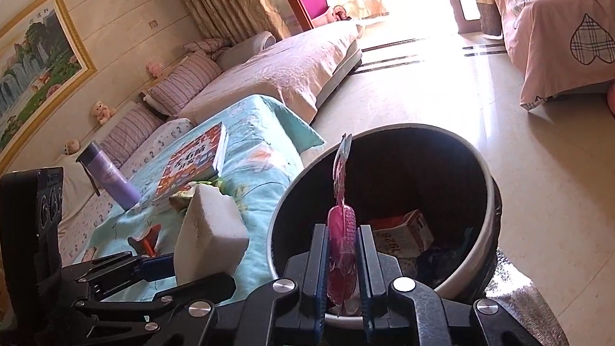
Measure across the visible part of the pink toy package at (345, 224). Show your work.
Actual span: about 1.3 cm
Edges: (327, 225), (356, 224)
Span in the image = sqrt((356 - 327)^2 + (225 - 224)^2) = 29 px
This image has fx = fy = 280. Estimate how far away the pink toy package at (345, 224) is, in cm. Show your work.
Depth = focal length * actual span / span in the image = 280 * 1.3 / 29 = 12.6 cm
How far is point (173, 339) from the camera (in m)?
0.051
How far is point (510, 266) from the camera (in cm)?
37.9
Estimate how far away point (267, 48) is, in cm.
209.8
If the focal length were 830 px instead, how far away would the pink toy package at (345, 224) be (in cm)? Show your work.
Depth = focal length * actual span / span in the image = 830 * 1.3 / 29 = 37.2 cm
